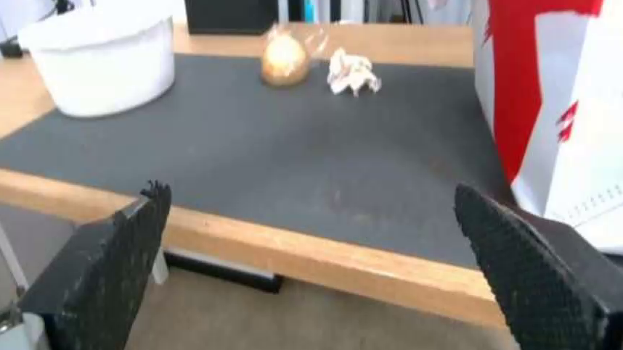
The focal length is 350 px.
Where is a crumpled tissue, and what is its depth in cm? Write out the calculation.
Location: (353, 74)
Endpoints: (328, 70), (374, 74)
Size in pixels = √((374 - 328)² + (74 - 70)²) = 46 px
True size ≈ 7.2 cm
Distance from the camera = focal length · true size / size in pixels = 350 · 7.2 / 46 = 54.8 cm
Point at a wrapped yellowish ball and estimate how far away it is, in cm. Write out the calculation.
Location: (284, 59)
Endpoints: (262, 52), (309, 64)
Size in pixels = √((309 - 262)² + (64 - 52)²) = 49 px
True size ≈ 7.5 cm
Distance from the camera = focal length · true size / size in pixels = 350 · 7.5 / 49 = 53.6 cm
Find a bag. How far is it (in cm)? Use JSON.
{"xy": [558, 67], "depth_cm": 24.7}
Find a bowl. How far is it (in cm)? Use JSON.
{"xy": [104, 59], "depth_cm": 48.7}
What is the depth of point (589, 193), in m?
0.256
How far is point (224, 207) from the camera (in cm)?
36.1
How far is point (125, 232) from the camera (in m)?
0.093
